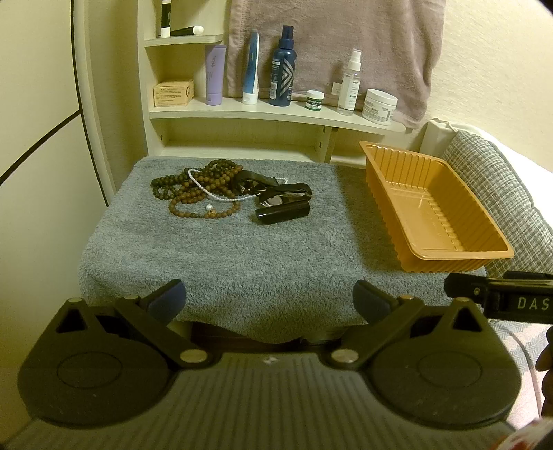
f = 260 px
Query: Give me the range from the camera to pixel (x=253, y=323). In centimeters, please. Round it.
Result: About 27 cm from the camera.
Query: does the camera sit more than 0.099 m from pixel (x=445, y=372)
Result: no
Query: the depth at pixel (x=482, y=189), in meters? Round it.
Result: Depth: 0.34 m.
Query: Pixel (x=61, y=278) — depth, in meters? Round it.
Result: About 0.36 m.
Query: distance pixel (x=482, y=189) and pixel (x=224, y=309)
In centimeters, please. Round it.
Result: My estimate is 46 cm.
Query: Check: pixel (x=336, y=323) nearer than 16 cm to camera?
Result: no
